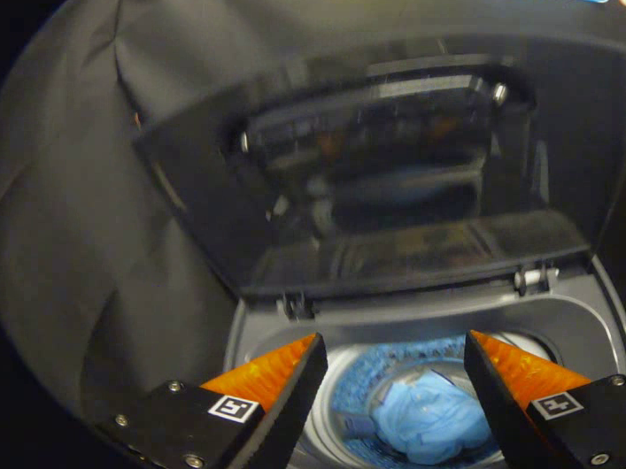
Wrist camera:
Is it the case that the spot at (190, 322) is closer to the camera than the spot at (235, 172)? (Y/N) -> N
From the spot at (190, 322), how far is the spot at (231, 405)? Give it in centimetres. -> 60.6
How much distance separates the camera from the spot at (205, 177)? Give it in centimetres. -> 24.7
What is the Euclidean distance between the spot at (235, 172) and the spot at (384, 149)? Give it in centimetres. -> 12.4
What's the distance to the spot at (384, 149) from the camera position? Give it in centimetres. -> 18.0
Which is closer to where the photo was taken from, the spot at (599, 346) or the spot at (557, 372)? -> spot at (557, 372)
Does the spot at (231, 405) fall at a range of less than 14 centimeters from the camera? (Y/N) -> Y
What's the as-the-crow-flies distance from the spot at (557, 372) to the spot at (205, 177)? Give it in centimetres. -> 28.5
